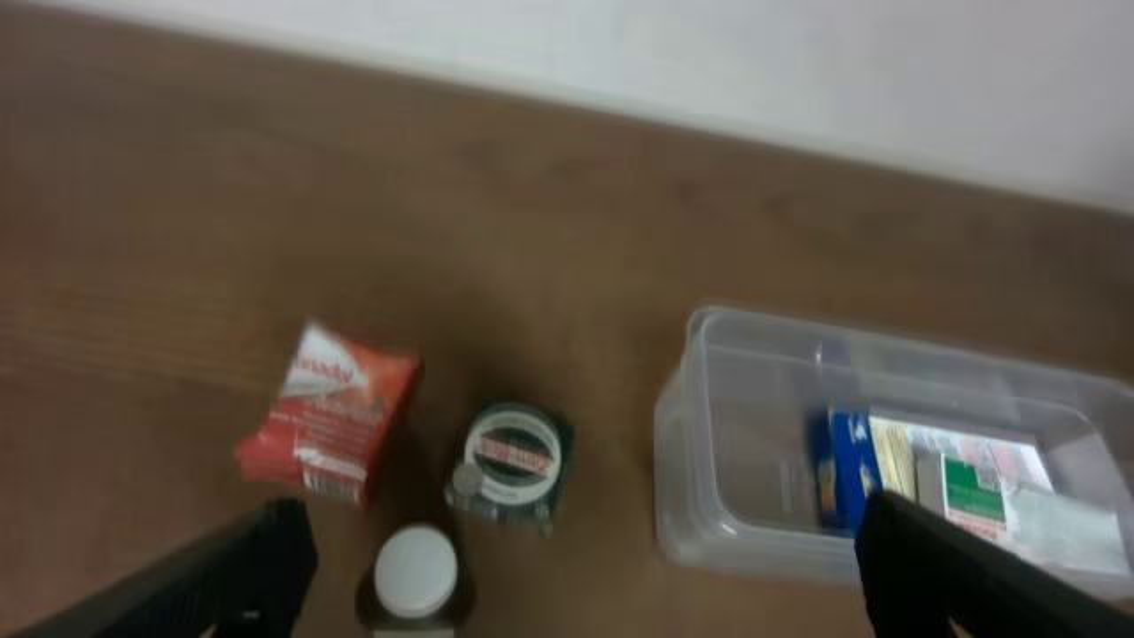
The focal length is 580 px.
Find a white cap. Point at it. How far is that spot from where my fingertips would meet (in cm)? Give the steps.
Where the fingertips would meet: pixel (565, 523), depth ≈ 9.5 cm
White cap: pixel (415, 567), depth ≈ 21.5 cm
Ahead = object depth - fingertip depth = 21.5 - 9.5 = 12.0 cm
Right of the fingertips ≈ -5.8 cm
Down from the fingertips ≈ 5.9 cm
Distance = √(ahead² + right² + down²) = √(12.0² + (-5.8)² + 5.9²) = 14.6 cm
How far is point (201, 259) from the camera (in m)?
0.396
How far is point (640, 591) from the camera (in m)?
0.334
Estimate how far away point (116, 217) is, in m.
0.400
